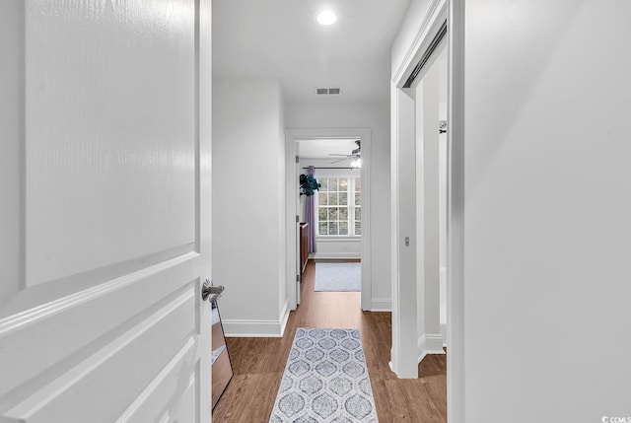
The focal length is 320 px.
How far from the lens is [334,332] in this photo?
3.05m

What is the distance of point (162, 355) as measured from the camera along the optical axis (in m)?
0.71

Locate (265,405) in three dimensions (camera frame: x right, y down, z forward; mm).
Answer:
(-303, 1182, 1937)

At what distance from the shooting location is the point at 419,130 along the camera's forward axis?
2328 mm

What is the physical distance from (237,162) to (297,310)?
187cm

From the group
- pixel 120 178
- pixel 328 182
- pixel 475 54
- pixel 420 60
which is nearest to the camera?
pixel 120 178

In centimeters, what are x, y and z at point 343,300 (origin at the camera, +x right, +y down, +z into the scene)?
(37, 117, 420)

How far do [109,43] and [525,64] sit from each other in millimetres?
909

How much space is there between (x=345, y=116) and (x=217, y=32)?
1.76 meters

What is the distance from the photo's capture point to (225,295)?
3.04 meters

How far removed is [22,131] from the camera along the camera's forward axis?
1.22 feet

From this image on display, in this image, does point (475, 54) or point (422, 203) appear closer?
point (475, 54)

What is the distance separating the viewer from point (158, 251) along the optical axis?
697 mm

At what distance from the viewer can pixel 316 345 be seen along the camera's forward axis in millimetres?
2775

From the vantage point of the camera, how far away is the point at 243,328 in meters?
3.02

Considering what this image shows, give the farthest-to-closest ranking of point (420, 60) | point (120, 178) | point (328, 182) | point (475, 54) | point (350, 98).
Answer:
point (328, 182)
point (350, 98)
point (420, 60)
point (475, 54)
point (120, 178)

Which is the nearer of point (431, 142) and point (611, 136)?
point (611, 136)

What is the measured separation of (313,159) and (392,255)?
5.42 metres

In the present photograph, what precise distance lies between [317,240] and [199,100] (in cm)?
682

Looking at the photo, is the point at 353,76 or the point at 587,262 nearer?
the point at 587,262

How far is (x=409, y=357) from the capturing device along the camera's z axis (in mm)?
2234

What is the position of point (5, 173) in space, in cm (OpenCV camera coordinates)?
(-35, -4, 36)

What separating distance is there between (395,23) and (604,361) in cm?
218
